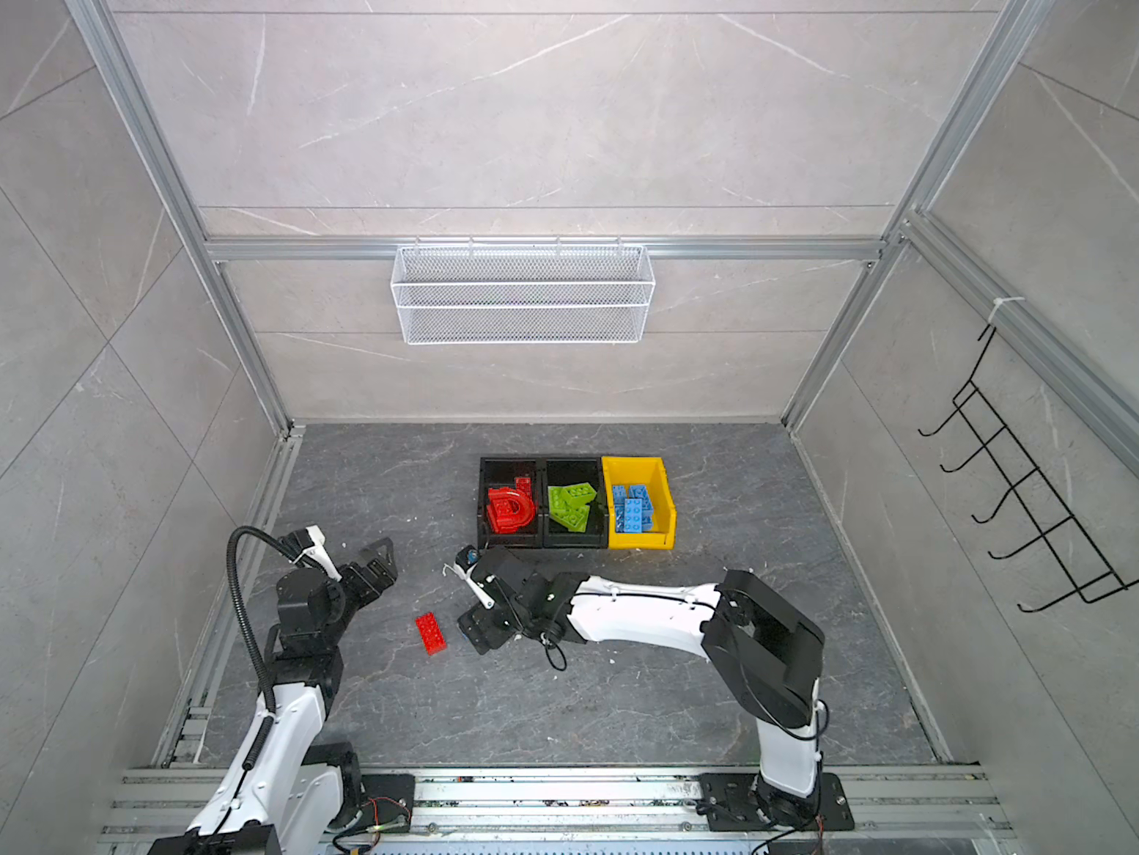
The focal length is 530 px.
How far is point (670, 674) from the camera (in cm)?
87.0
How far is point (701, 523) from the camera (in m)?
1.060
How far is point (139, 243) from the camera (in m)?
0.819
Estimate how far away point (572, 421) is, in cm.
124.0
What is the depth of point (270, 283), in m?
1.000
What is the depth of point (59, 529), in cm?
65.8
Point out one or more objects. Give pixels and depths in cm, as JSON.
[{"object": "red lego brick", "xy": [432, 635], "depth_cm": 89.4}, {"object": "aluminium base rail", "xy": [485, 812], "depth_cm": 74.8}, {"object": "white wire mesh basket", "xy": [597, 298], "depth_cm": 90.3}]
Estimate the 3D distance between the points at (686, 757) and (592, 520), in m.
0.428
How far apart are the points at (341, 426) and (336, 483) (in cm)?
17.1
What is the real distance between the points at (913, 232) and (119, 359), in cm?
124.0
